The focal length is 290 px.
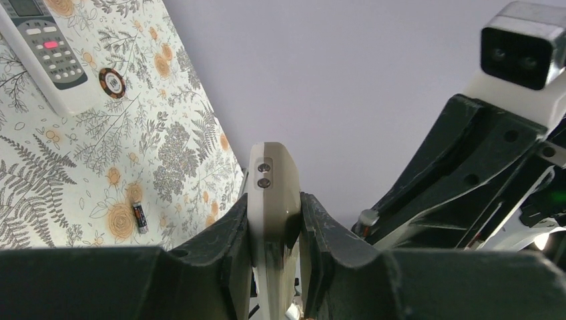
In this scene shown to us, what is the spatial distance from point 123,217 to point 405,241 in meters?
0.324

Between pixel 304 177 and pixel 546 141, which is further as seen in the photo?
pixel 304 177

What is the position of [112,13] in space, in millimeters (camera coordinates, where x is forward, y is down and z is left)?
(400, -211, 242)

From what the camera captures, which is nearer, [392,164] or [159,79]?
[159,79]

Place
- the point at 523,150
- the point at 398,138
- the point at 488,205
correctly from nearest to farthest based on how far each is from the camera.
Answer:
the point at 523,150
the point at 488,205
the point at 398,138

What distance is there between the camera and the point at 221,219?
0.338 ft

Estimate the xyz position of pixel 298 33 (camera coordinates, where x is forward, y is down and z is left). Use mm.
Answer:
(581, -264, -28)

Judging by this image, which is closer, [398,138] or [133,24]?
[133,24]

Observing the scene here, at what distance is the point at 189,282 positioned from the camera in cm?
4.5

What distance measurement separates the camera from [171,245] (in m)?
0.434

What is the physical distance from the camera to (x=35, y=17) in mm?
275

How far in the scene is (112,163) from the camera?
354 millimetres

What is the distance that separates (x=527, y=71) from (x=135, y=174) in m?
0.414

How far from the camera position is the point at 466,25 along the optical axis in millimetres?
547

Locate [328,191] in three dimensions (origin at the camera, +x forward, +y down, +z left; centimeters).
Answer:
(83.8, 8.1, -12.9)

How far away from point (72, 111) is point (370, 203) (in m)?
0.756

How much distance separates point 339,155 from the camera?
758mm

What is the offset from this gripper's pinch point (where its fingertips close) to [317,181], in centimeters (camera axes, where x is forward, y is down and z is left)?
(67.0, 3.4, -9.6)

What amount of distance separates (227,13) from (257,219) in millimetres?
569

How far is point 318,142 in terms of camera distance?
0.737 metres

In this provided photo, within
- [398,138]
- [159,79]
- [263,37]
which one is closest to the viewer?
[159,79]

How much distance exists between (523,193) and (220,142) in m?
0.579

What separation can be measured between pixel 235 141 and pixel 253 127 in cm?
6.9

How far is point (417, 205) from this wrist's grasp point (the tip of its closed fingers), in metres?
0.092

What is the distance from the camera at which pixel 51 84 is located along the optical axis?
0.279 m

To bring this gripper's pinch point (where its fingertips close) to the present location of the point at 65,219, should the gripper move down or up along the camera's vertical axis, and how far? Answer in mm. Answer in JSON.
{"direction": "down", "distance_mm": 38}

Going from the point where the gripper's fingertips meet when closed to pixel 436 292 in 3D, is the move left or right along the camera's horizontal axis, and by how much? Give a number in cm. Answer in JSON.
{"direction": "right", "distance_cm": 1.9}
